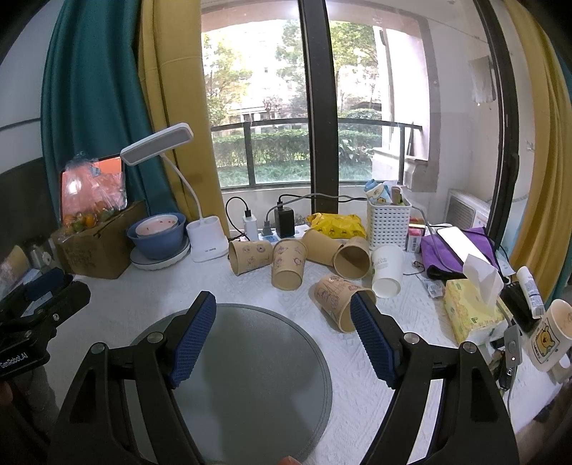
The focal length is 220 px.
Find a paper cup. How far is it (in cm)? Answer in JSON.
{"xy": [290, 254], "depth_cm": 39.1}
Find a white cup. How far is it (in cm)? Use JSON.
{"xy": [386, 257], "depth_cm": 34.6}
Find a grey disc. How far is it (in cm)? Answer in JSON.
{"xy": [255, 399], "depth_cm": 20.2}
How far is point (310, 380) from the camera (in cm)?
22.5
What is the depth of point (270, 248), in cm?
45.1
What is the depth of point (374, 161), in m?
2.032
